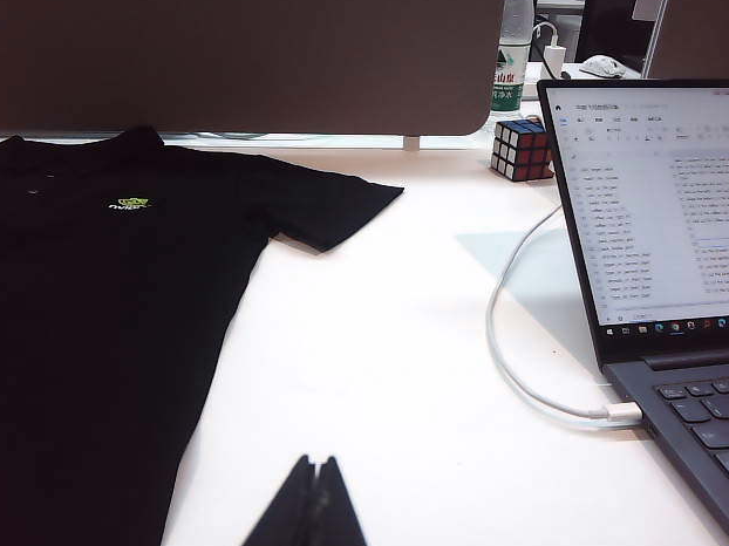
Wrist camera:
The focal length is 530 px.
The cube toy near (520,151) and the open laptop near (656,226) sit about 28 centimeters from each other.
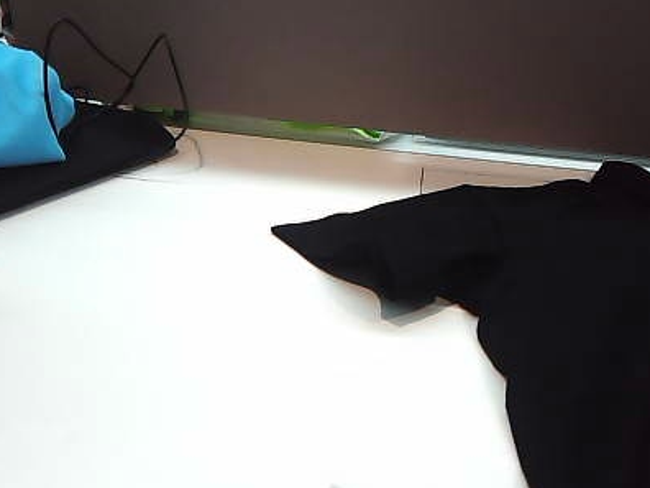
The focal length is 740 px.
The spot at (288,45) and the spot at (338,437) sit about 46 centimeters from each other.
